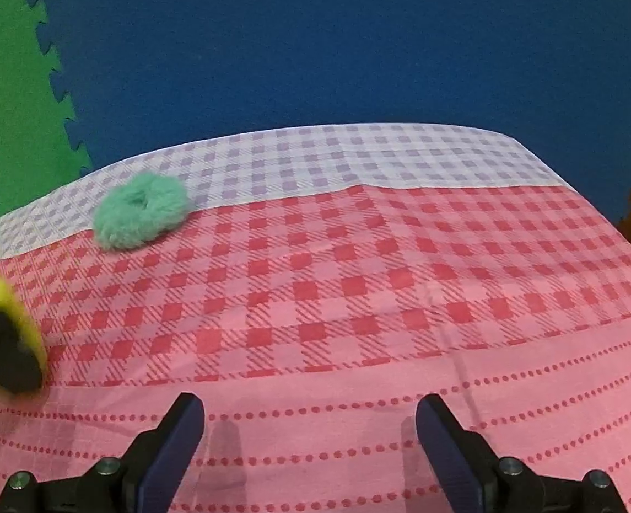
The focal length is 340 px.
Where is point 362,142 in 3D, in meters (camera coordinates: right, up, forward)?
(0.049, 0.122, 0.344)

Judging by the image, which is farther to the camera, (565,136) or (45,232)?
(565,136)

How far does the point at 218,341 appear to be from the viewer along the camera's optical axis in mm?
158

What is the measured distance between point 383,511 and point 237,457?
2.36 inches

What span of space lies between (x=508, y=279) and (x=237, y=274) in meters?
0.163

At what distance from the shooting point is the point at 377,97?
367 millimetres

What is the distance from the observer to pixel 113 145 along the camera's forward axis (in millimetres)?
362

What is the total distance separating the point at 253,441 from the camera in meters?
0.118

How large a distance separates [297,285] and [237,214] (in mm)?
98

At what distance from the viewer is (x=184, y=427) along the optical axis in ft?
0.294

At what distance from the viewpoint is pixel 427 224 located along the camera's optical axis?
227mm

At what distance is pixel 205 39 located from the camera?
0.997 ft

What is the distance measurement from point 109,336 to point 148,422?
66 mm

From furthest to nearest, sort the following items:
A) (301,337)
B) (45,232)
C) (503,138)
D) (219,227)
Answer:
(503,138) → (45,232) → (219,227) → (301,337)

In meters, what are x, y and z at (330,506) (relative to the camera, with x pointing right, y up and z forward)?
(0.006, -0.088, 0.096)

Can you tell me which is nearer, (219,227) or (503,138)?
(219,227)

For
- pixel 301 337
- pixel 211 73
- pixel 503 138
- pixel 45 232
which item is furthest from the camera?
pixel 503 138

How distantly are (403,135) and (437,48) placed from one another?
0.411ft

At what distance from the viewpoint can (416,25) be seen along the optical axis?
0.311m

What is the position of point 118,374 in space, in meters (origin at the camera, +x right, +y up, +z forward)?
(-0.101, -0.057, 0.144)

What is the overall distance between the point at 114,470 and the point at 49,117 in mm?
460

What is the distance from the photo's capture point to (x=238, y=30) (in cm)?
30.3

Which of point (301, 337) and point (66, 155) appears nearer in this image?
point (301, 337)
